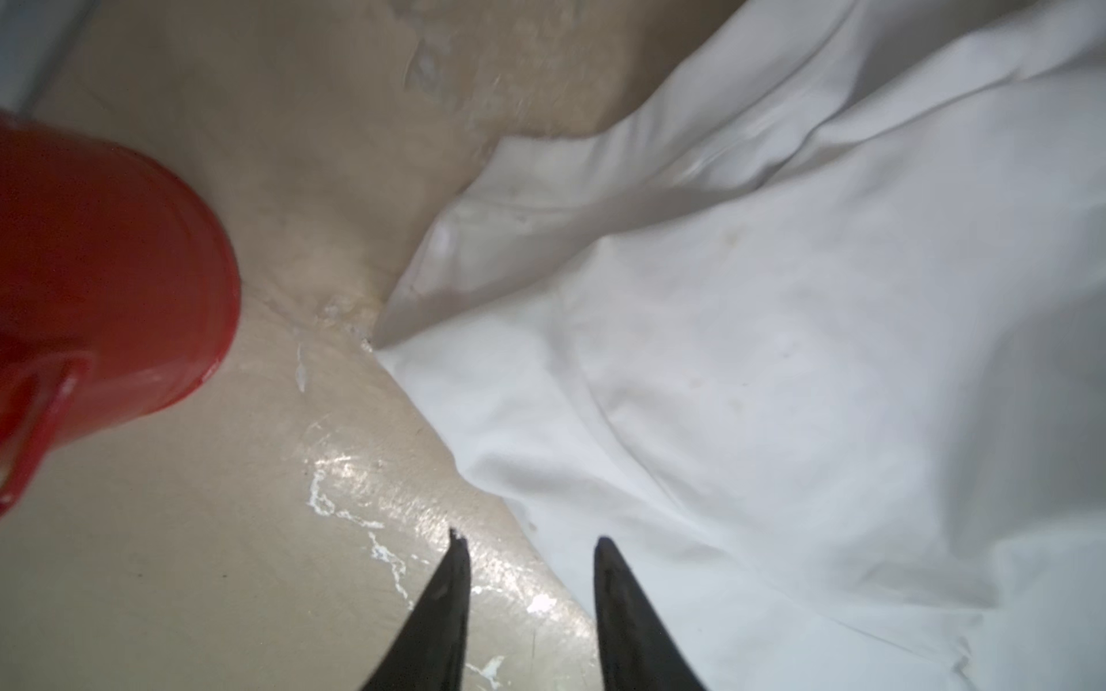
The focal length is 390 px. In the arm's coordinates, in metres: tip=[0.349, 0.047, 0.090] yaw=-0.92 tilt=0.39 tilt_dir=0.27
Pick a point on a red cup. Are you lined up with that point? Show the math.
Red cup: at (90, 300)
Spot straight below the gripper: (507, 453)
Offset right in the image ≈ -0.097 m
Offset up in the image ≈ 0.059 m
Image right, in the arm's axes = (cos(yaw), sin(yaw)) = (cos(-0.92), sin(-0.92)) = (0.606, -0.796)
Image up, in the arm's axes = (-sin(yaw), cos(yaw)) = (0.796, 0.606)
Move = offset right * image right + offset up * image up = -0.097 * (0.606, -0.796) + 0.059 * (0.796, 0.606) = (-0.012, 0.113) m
Goal = tip + move = (0.349, 0.047) + (-0.012, 0.113) = (0.337, 0.160) m
Distance to move = sqrt((-0.012)^2 + 0.113^2) = 0.114 m
Lined up (within 0.02 m)? 0.114 >= 0.02, so no
